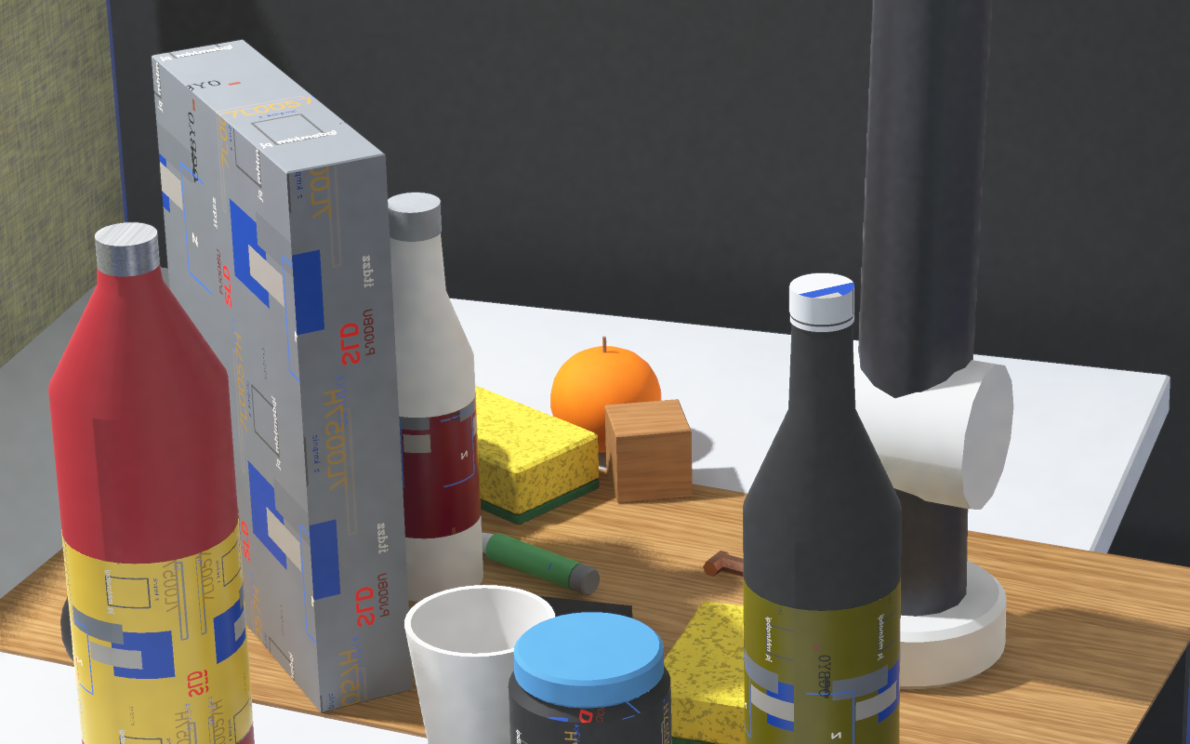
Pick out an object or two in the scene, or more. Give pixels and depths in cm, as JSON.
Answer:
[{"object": "cube", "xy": [648, 451], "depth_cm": 217.0}, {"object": "box", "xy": [295, 357], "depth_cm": 187.9}]

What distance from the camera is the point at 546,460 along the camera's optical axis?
2159 mm

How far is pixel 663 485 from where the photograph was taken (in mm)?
2180

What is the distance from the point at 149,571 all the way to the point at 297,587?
173 mm

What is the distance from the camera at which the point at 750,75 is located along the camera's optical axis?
7.896 ft

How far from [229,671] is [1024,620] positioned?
466mm

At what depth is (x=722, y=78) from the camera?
95.04 inches

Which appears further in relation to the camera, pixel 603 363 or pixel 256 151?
pixel 603 363

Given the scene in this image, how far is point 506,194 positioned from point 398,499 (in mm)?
599

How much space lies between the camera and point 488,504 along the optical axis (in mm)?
2172

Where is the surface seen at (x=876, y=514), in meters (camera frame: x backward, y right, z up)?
(-1.728, 0.133, -0.067)

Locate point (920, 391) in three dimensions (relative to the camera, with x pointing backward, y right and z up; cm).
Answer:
(-191.8, 17.1, -1.0)

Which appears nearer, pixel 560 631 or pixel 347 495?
pixel 560 631

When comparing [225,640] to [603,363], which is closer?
[225,640]

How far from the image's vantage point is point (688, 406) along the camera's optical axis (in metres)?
2.311

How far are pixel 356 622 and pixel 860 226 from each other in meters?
0.610

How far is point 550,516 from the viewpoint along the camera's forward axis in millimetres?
2168

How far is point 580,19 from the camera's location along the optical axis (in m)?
2.429
